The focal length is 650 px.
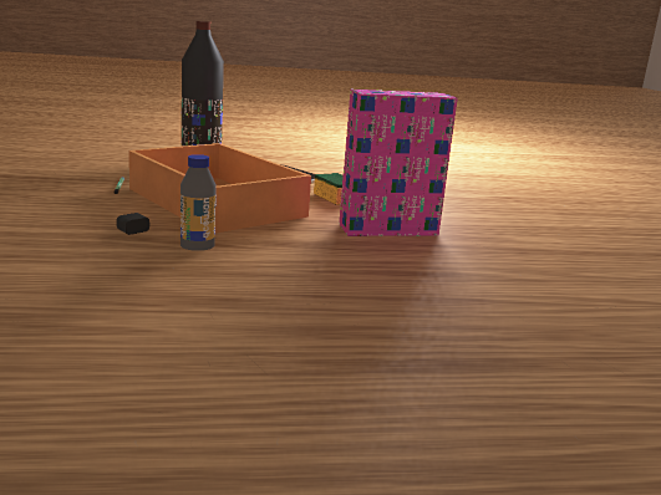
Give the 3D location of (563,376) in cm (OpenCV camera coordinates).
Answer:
(24.1, 13.3, 69.0)

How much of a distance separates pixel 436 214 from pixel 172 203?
0.45 metres

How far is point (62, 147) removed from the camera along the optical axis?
5.022 feet

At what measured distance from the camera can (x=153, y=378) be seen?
618 millimetres

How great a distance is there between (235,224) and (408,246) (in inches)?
11.01

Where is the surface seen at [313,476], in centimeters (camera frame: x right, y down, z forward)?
(-1.4, 17.7, 50.8)

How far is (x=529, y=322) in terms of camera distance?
807mm

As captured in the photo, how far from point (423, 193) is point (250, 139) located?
0.84m

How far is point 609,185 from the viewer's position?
156.7cm

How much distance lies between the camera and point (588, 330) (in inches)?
31.54

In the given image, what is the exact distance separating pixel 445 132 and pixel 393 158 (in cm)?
9.2

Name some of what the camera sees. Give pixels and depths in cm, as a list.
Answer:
- plug [133, 223]: 98.9 cm
- box [396, 162]: 104.1 cm
- bottle [198, 205]: 92.6 cm

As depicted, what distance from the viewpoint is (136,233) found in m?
1.00

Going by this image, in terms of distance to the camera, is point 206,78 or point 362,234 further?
point 206,78

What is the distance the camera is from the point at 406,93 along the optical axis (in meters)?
1.03

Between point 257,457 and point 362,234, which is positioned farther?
point 362,234

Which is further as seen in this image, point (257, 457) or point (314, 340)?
point (314, 340)

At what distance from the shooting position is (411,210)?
1.08 m
